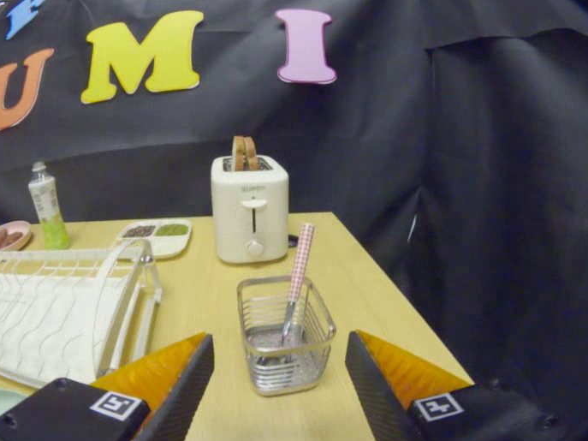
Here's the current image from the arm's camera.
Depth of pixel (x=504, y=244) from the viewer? 20.7 in.
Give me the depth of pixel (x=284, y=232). 17.8 in.
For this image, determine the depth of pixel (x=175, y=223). 23.9 in.
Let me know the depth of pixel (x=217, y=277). 16.6 in.
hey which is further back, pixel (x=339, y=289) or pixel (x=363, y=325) Pixel (x=339, y=289).
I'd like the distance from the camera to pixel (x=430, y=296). 32.1 in.
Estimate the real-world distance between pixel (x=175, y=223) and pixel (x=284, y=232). 12.0 in.
